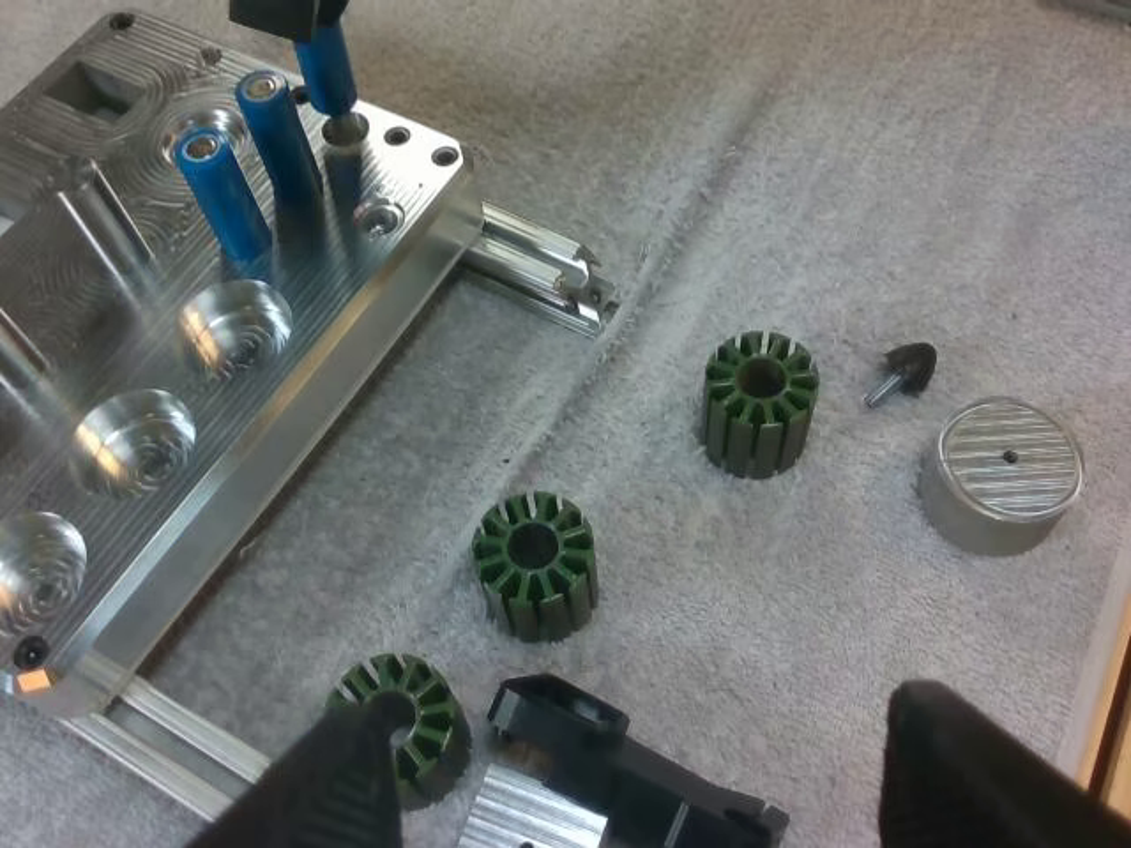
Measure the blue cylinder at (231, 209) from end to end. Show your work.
Real span ≈ 4.5 cm
Opposite edges: (192, 132), (255, 256)
Span in pixels = √((255 - 192)² + (256 - 132)²) = 139 px
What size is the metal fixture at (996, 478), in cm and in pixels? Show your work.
Real span ≈ 5.3 cm
Opposite edges: (947, 538), (1048, 416)
Span in pixels = √((1048 - 947)² + (538 - 416)²) = 158 px
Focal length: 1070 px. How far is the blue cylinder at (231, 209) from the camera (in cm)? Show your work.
Depth = focal length · real span / span in pixels = 1070 · 4.5 / 139 = 34.6 cm
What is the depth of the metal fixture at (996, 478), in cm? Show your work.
Depth = focal length · real span / span in pixels = 1070 · 5.3 / 158 = 35.9 cm
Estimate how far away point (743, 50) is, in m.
0.49
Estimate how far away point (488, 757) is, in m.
0.34
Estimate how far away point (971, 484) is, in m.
0.35
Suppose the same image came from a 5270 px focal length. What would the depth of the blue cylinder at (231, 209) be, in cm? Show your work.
Depth = focal length · real span / span in pixels = 5270 · 4.5 / 139 = 170.6 cm
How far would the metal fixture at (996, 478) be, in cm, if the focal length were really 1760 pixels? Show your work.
Depth = focal length · real span / span in pixels = 1760 · 5.3 / 158 = 59.0 cm
